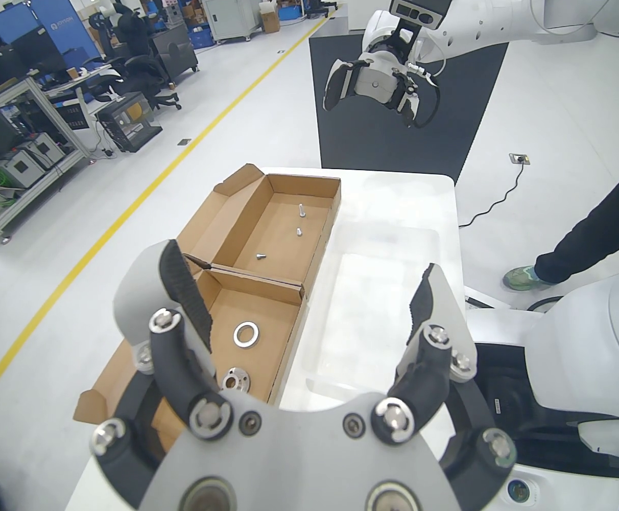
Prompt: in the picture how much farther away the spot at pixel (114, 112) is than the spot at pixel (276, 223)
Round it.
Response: Around 1.7 m

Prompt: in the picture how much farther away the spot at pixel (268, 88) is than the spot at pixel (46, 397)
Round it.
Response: Around 2.0 m

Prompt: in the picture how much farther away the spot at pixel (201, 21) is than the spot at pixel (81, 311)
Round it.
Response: Around 3.7 m

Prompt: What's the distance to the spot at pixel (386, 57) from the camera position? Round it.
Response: Around 0.3 m

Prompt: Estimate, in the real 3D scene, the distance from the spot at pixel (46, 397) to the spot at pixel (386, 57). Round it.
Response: Around 2.0 m

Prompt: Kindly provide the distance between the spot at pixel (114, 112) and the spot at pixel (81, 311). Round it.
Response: Around 2.2 m

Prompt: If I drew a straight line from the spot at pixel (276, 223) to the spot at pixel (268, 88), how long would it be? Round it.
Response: Around 3.3 m

